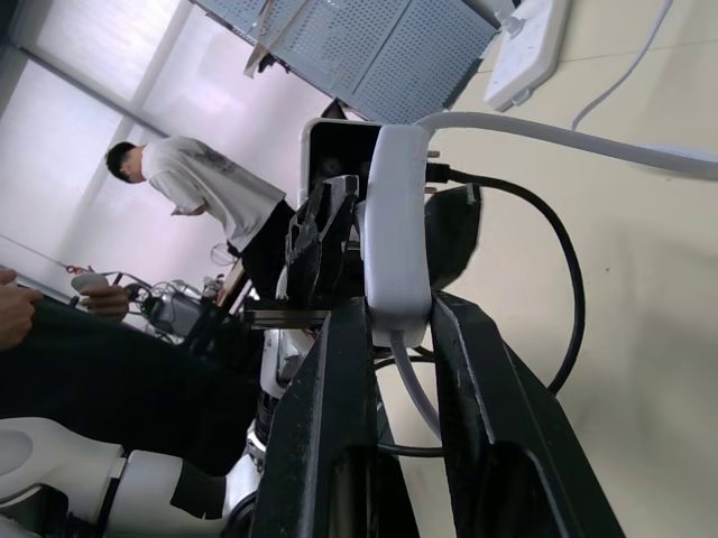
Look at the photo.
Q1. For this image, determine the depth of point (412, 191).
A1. 105 mm, roughly.

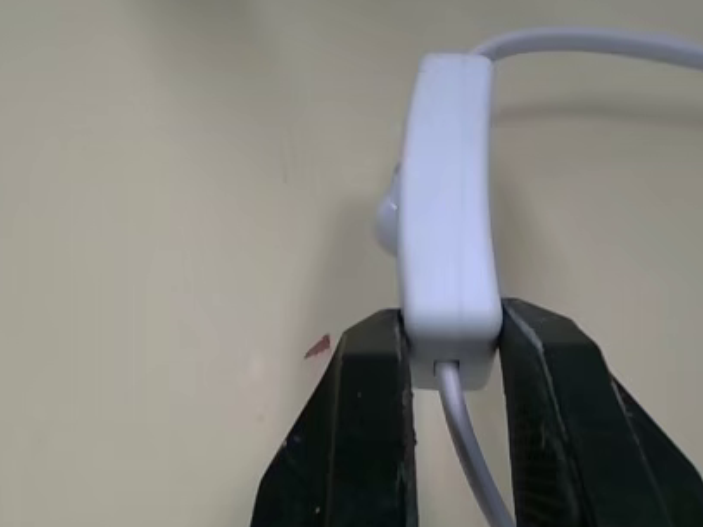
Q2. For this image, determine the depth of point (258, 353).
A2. 152 mm, roughly.

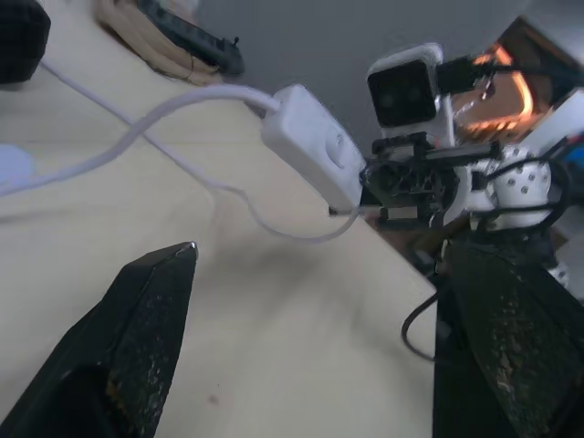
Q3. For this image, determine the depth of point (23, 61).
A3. 288 mm, roughly.

